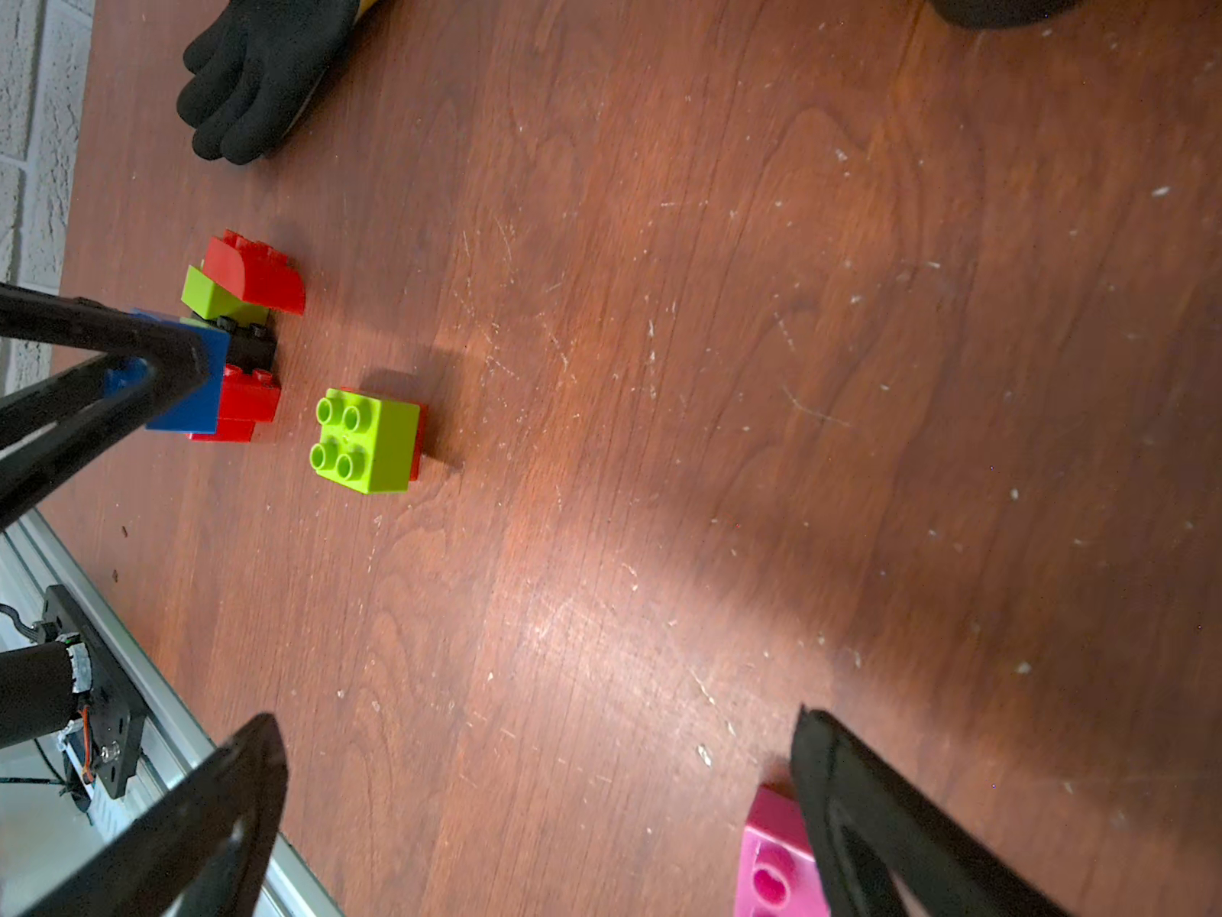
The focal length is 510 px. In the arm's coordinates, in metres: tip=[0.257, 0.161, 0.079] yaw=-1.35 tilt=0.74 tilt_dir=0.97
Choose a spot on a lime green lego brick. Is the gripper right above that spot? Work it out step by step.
Lime green lego brick: pixel (362, 453)
Spot straight below the gripper: (673, 640)
Error right in the image ≈ -0.101 m
Error up in the image ≈ 0.053 m
Image right, in the arm's axes = (cos(yaw), sin(yaw)) = (cos(-1.35), sin(-1.35)) = (0.219, -0.976)
Image up, in the arm's axes = (-sin(yaw), cos(yaw)) = (0.976, 0.219)
Move = error right × image right + error up × image up = -0.101 × (0.219, -0.976) + 0.053 × (0.976, 0.219) = (0.030, 0.110) m
Target = tip + move = (0.257, 0.161) + (0.030, 0.110) = (0.287, 0.271) m
Distance to move = √(0.030² + 0.110²) = 0.114 m
Lined up (within 0.02 m)? 0.114 ≥ 0.02, so no
